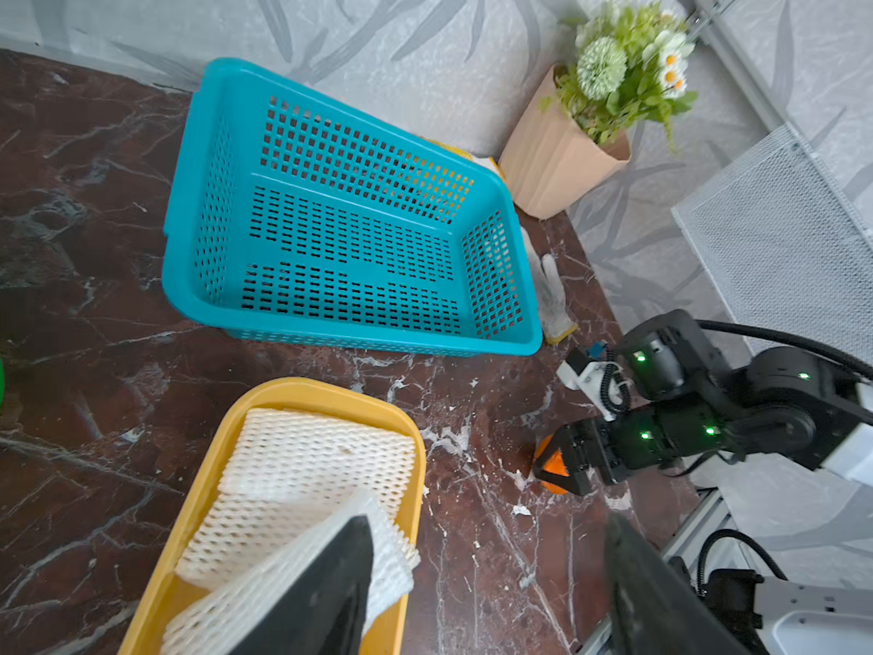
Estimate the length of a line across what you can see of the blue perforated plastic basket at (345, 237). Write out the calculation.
True size: about 35.7 cm
Edge pixels: (173, 184), (527, 260)
Size in the image = sqrt((527 - 173)^2 + (260 - 184)^2) = 362 px
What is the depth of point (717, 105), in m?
0.660
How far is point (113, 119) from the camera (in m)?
0.364
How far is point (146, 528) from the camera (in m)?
0.266
